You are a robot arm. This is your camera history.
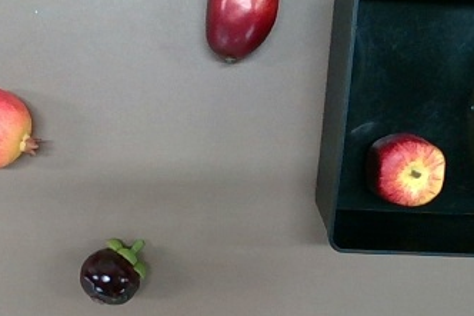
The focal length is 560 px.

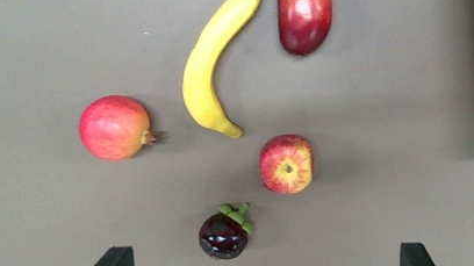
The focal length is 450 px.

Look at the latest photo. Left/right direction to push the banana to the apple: right.
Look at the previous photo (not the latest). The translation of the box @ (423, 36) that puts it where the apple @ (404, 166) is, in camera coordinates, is 30 mm to the left, 128 mm down and 27 mm back.
